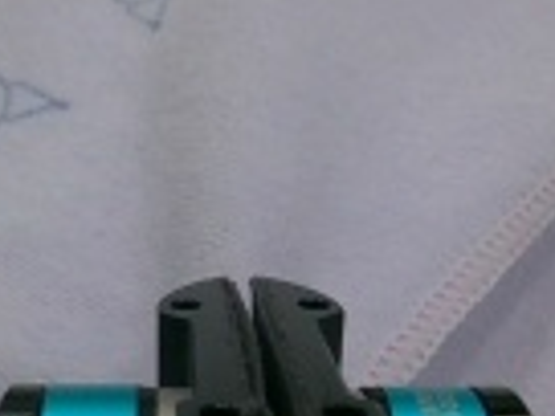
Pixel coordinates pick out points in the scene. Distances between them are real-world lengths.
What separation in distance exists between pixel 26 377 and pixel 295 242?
0.055m

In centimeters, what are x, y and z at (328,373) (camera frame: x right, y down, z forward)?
(0.5, 1.6, 8.8)

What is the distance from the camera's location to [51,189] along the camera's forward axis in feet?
0.542

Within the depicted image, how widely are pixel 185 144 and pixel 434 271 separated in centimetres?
5.2

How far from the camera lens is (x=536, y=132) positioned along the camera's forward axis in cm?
18.3

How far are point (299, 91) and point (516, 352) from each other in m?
0.068

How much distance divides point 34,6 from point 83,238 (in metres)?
0.062

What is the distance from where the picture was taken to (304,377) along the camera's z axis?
0.087 m

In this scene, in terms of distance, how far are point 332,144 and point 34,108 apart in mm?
59

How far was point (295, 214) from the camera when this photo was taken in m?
0.166

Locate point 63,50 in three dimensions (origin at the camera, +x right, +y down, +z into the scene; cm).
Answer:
(-4.5, -3.3, 18.6)

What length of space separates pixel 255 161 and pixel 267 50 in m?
0.029

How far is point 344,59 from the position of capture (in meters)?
0.192

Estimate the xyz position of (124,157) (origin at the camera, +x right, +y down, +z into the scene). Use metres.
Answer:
(-0.030, -0.010, 0.171)

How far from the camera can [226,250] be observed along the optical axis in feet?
0.518

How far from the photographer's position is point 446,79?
192mm

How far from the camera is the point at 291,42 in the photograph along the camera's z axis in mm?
192

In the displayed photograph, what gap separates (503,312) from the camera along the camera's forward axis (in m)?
0.154
